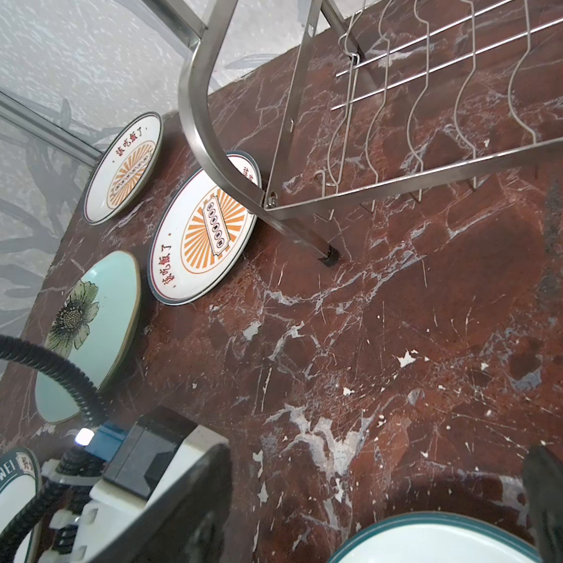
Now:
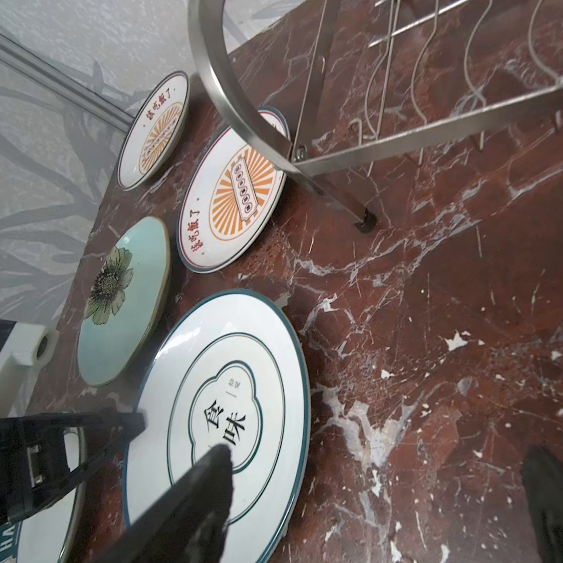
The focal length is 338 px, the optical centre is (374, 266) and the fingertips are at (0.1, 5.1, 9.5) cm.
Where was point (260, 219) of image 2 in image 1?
[232, 254]
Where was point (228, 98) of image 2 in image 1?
[207, 150]
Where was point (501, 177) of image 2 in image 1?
[441, 220]
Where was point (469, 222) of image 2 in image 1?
[416, 257]
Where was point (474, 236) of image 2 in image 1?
[420, 269]
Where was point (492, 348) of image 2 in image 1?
[435, 363]
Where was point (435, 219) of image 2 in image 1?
[388, 254]
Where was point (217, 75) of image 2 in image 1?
[199, 133]
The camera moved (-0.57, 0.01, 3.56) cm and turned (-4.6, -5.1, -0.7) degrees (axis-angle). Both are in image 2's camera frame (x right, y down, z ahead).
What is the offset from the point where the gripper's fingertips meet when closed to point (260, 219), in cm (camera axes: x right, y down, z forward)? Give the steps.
In image 1: (232, 254)
Lens distortion: small
Corrected for the turn = (232, 254) rotated by (4.6, 5.1, 0.7) degrees = (266, 226)
Disparity in y = 226 − 219 = 7 px, too small to triangulate
Estimated depth ≈ 32.1 cm
Right of the camera ≈ -10.8 cm
Down from the camera ≈ -4.2 cm
From the fingertips = (right, down, depth) − fingertips = (-10.8, -4.2, 32.1) − (0.1, 5.1, 9.5) = (-10.9, -9.3, 22.6) cm
Is that point where the fingertips would close? no
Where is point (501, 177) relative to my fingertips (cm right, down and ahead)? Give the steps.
In image 1: (441, 220)
Lens distortion: small
Corrected for the turn = (441, 220) rotated by (4.6, 5.1, 0.7) degrees = (475, 192)
Disparity in x = 475 − 501 = -26 px
Pixels from centre = 475 − 374 = 101 px
Depth = (focal length × move right − pixels from centre × move ahead) ÷ disparity = (338 × (-0.57) − 101 × 3.56) ÷ (-26) = (-192.66 − 359.56) ÷ (-26) = -552.22 ÷ (-26) = 21.2 cm
Right of the camera ≈ 8.0 cm
Down from the camera ≈ -5.2 cm
From the fingertips = (right, down, depth) − fingertips = (8.0, -5.2, 21.2) − (0.1, 5.1, 9.5) = (7.9, -10.3, 11.7) cm
Is that point where the fingertips would close? no
